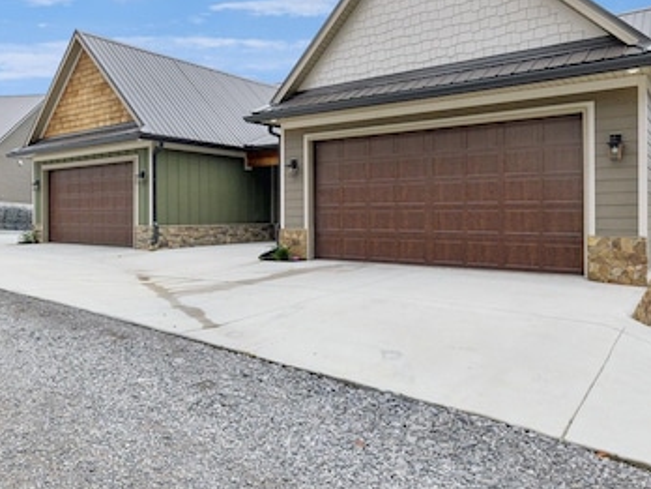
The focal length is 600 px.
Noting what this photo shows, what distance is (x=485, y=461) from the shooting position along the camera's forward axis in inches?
132

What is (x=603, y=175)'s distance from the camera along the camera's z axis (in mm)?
8853

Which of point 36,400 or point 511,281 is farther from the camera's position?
point 511,281

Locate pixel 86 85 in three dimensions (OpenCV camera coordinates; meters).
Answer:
(-6.46, -4.31, 15.30)

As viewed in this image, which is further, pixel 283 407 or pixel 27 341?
pixel 27 341

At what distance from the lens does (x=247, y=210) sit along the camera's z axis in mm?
16701

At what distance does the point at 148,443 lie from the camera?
3246 mm

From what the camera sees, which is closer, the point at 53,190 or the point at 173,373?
the point at 173,373

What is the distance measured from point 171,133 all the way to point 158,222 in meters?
2.17

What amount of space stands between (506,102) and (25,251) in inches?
415

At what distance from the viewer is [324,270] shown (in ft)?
32.0

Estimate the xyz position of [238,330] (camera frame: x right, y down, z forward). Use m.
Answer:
(-0.84, 0.81, 5.65)

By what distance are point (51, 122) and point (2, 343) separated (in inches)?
523

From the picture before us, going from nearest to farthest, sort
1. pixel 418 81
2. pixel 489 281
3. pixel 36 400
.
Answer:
pixel 36 400
pixel 489 281
pixel 418 81

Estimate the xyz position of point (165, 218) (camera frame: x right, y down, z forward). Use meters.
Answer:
(-3.95, -0.65, 14.24)

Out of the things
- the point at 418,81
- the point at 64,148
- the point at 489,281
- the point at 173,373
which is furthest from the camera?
the point at 64,148

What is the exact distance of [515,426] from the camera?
3.81 metres

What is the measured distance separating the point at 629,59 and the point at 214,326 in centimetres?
636

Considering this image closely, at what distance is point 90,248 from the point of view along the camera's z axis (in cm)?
1456

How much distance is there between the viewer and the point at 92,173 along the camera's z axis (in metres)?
15.5

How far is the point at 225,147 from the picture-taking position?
15.5 metres

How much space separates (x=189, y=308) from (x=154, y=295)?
1.07 m

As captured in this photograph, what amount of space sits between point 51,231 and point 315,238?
913cm
